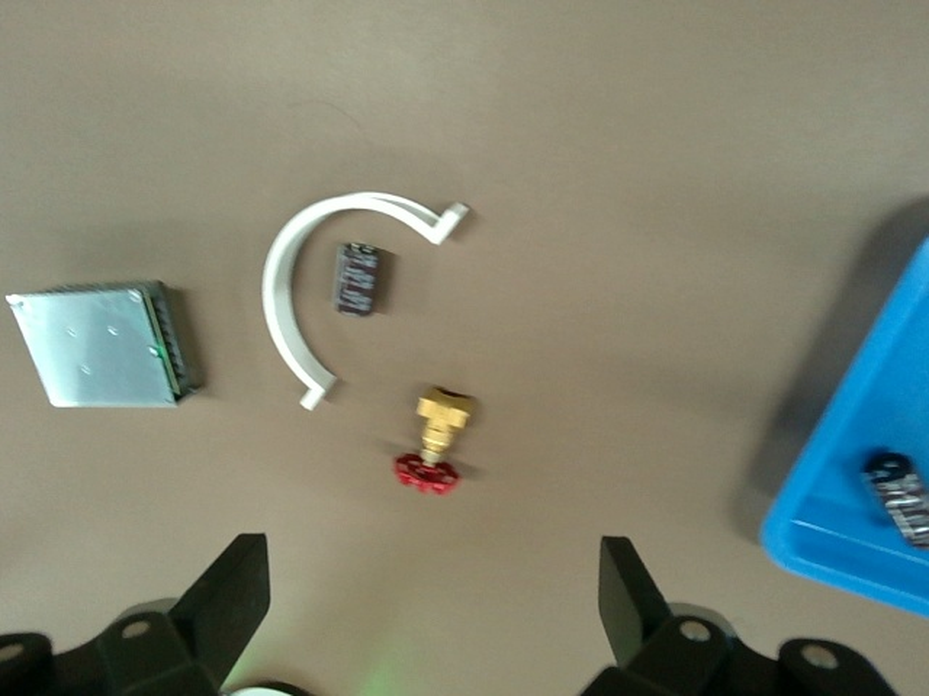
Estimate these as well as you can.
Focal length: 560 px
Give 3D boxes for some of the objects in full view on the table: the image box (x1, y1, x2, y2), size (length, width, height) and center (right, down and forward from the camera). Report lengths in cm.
1. white curved plastic part: [263, 193, 469, 410], [19.2, 9.3, 2.6], [-9.0, -5.4, 40.5] cm
2. brass valve: [417, 387, 473, 465], [5.2, 3.7, 2.8], [-1.2, 5.7, 42.7] cm
3. silver metal box: [7, 281, 196, 407], [12.7, 9.9, 3.8], [-29.2, -0.7, 46.7] cm

